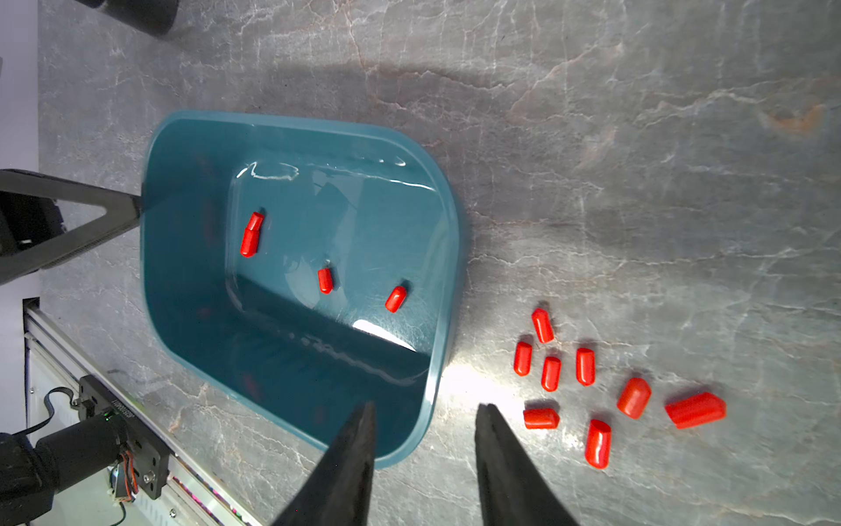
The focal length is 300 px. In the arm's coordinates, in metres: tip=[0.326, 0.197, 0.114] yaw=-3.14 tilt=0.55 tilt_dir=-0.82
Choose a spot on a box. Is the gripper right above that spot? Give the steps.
Box: at (190, 228)
Where the gripper would land: (485, 331)
Error right in the image: about -0.236 m
Error up in the image: about 0.060 m
Image right, in the arm's axes = (cos(yaw), sin(yaw)) = (cos(-3.14), sin(-3.14)) = (-1.000, -0.002)
Image up, in the arm's axes = (-sin(yaw), cos(yaw)) = (0.002, -1.000)
Move = error right * image right + error up * image up = -0.236 * (-1.000, -0.002) + 0.060 * (0.002, -1.000) = (0.236, -0.060) m
Target = tip + move = (0.326, 0.197) + (0.236, -0.060) = (0.562, 0.137) m
Distance to move = sqrt(0.236^2 + (-0.060)^2) = 0.244 m
Lined up (within 0.02 m)? 0.244 >= 0.02, so no
